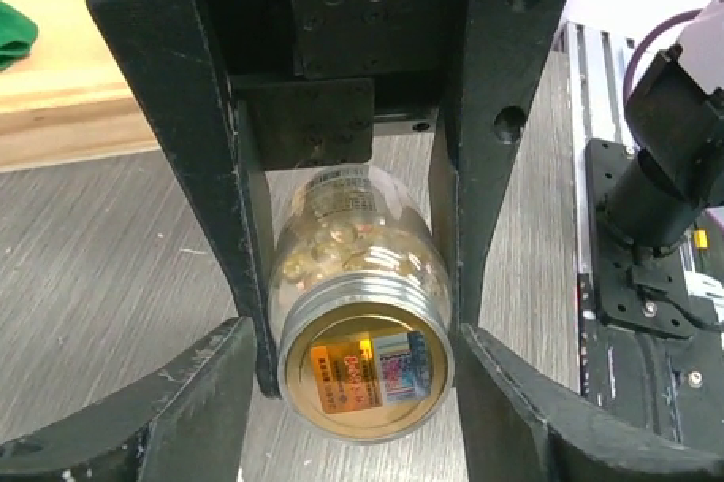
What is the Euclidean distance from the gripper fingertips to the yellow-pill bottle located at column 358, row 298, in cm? 1.7 centimetres
